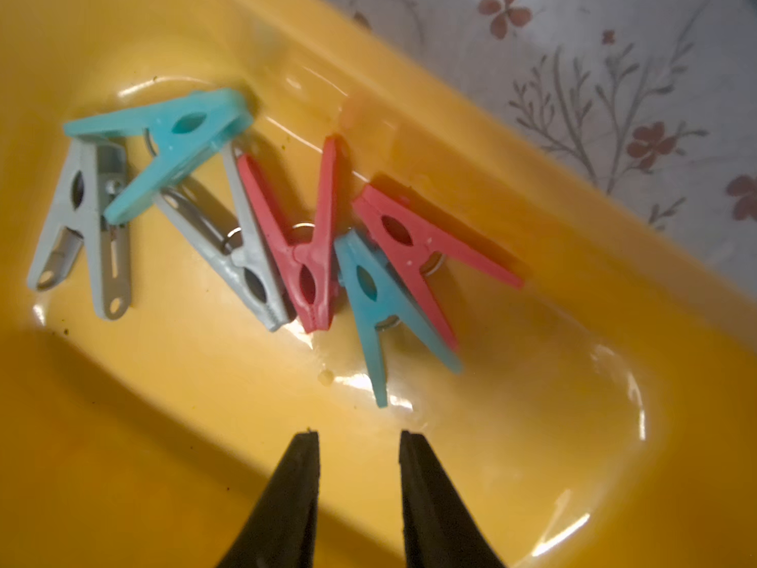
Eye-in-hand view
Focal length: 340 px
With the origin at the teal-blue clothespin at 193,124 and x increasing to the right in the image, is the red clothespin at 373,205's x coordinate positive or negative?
positive

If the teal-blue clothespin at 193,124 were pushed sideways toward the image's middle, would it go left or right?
right

